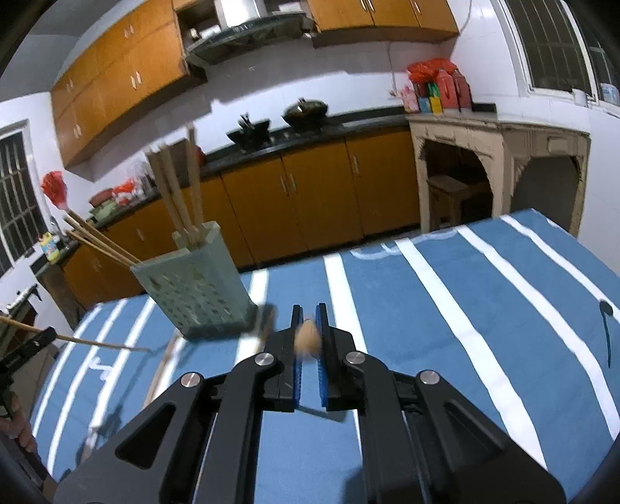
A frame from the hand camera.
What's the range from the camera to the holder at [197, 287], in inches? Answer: About 10.6 inches from the camera.
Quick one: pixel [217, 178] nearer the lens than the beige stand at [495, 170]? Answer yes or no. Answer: no
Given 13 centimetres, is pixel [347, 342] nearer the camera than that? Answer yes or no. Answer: yes
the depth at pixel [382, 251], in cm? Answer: Looks like 40.2 centimetres.
